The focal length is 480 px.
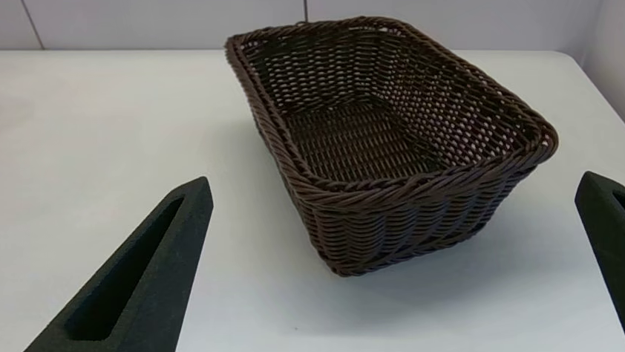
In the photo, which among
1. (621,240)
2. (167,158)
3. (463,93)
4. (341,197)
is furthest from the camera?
(167,158)

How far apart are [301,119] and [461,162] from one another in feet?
0.625

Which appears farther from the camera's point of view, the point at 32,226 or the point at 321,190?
the point at 32,226

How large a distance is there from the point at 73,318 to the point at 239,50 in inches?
16.19

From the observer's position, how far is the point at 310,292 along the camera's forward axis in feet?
1.096

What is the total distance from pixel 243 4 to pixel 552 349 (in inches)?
23.18

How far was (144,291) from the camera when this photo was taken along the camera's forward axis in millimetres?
86

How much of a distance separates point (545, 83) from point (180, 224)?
59.5 cm

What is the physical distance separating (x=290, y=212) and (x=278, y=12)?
0.383 metres

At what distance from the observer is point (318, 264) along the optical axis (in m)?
0.356

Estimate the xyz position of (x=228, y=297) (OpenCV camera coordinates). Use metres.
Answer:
(-0.058, 0.086, 0.336)

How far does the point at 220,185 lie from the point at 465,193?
0.772ft

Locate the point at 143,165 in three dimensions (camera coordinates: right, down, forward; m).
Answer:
(-0.165, -0.009, 0.488)

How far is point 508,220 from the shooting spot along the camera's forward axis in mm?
380

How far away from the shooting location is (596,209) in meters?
0.108

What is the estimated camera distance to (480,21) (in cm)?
66.3

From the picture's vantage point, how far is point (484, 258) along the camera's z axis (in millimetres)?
348

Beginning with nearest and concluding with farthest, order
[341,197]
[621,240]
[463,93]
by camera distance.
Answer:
[621,240]
[341,197]
[463,93]

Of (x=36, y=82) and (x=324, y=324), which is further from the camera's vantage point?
(x=36, y=82)

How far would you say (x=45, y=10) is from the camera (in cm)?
73.2

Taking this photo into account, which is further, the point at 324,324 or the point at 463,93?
the point at 463,93

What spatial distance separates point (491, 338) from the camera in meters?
0.289

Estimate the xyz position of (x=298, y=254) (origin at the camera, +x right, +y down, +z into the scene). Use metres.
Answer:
(-0.010, 0.061, 0.368)
